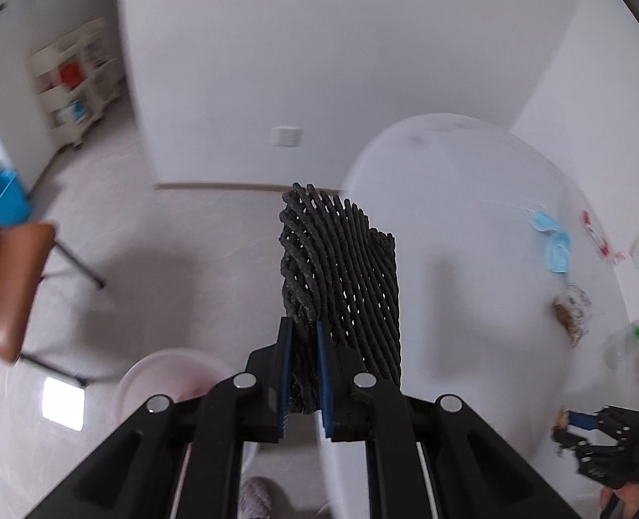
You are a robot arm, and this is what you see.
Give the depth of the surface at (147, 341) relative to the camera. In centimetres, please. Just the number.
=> 85.8
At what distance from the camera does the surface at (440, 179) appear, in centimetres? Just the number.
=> 40.4
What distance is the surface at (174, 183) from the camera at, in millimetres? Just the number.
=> 1229
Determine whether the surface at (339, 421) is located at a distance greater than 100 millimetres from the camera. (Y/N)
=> N
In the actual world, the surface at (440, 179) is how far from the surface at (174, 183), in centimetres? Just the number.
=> 127.1
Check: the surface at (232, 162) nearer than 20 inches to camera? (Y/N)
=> N
